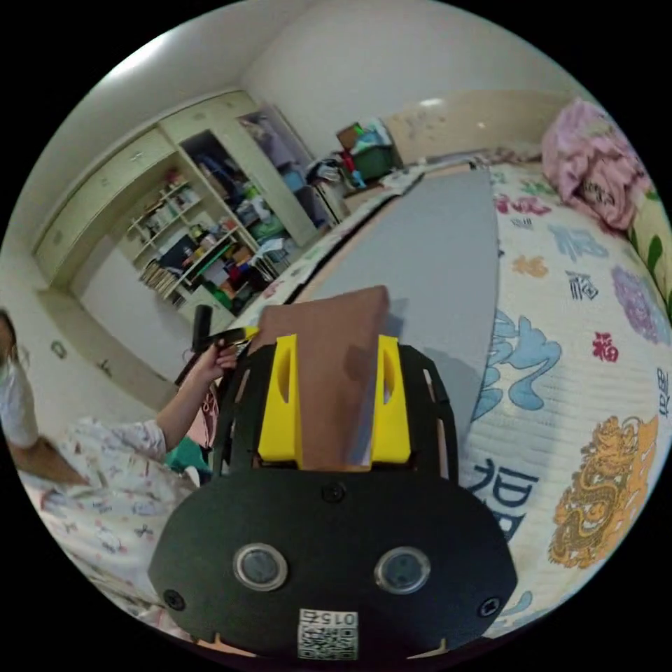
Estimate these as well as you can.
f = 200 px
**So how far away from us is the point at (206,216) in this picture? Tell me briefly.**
Measured from the camera, the point at (206,216) is 2.42 m away.

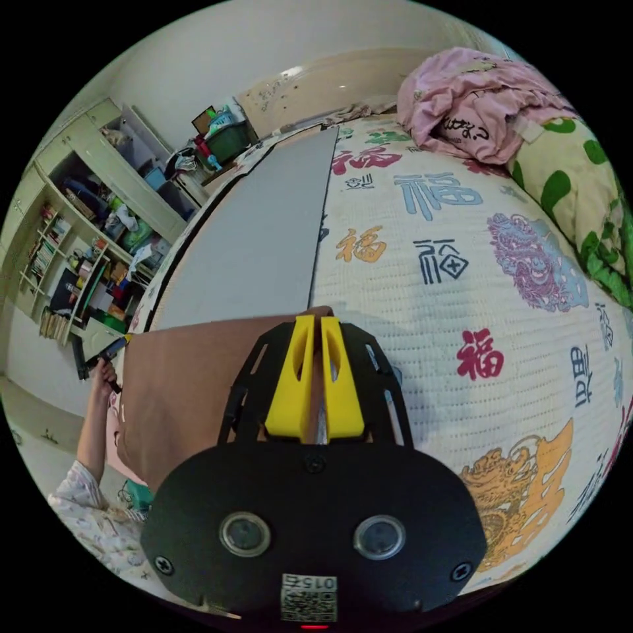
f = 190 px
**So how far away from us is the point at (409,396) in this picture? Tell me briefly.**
Measured from the camera, the point at (409,396) is 0.17 m away.

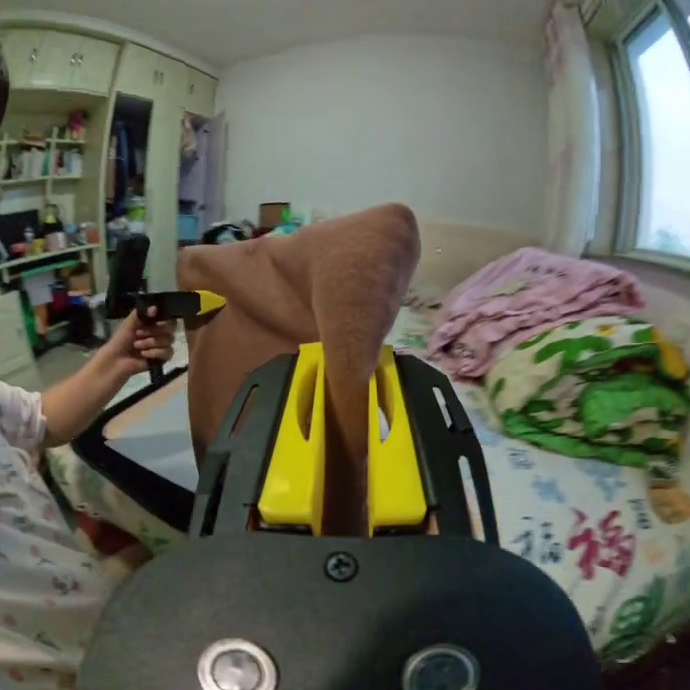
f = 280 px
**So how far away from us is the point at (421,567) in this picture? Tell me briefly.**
Measured from the camera, the point at (421,567) is 0.04 m away.

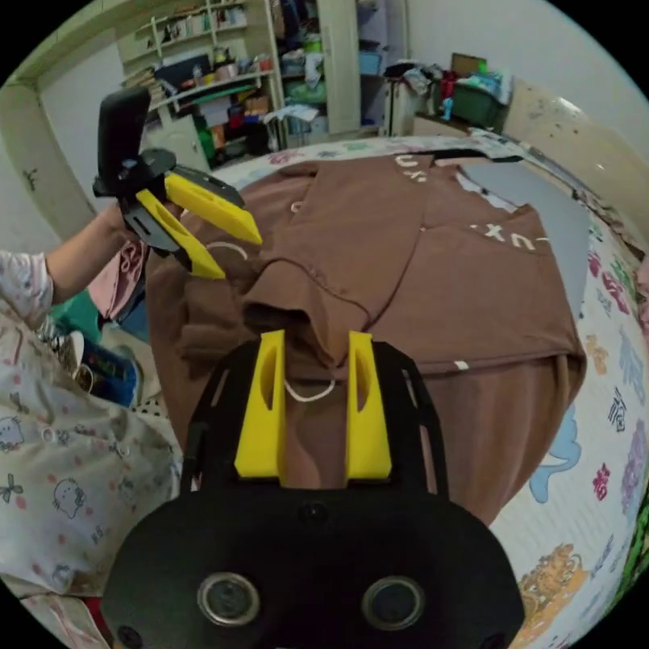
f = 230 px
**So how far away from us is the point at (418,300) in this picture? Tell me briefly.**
Measured from the camera, the point at (418,300) is 0.28 m away.

